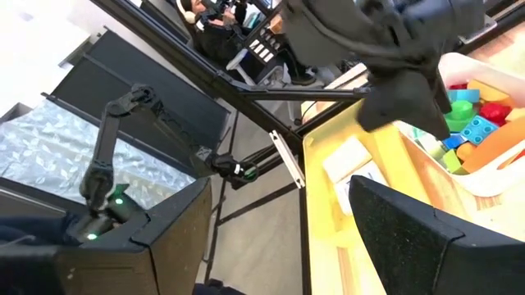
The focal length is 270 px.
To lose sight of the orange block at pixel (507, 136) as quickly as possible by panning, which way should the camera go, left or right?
left
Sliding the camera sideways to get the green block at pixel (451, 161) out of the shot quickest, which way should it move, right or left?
left
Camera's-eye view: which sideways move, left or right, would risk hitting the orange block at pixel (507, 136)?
right
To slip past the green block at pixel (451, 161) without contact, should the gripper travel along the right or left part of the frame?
left
